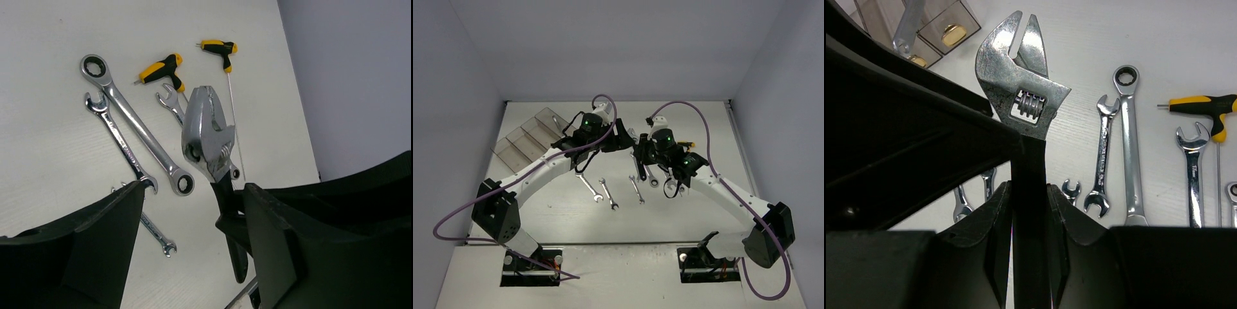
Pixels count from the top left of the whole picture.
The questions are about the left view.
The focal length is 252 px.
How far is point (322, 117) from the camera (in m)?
0.64
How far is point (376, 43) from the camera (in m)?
0.51
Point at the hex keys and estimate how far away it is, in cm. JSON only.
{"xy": [161, 67], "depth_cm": 35.5}
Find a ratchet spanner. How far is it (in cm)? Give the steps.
Position in the image: (138, 123)
Endpoints: (85, 56), (189, 194)
Apparent span = √((189 − 85)² + (194 − 56)²) = 173 px
Physical span ≈ 22.9 cm
Distance from the camera = focal length × physical span ÷ apparent span = 252 × 22.9 ÷ 173 = 33.4 cm
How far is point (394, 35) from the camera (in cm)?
48.8
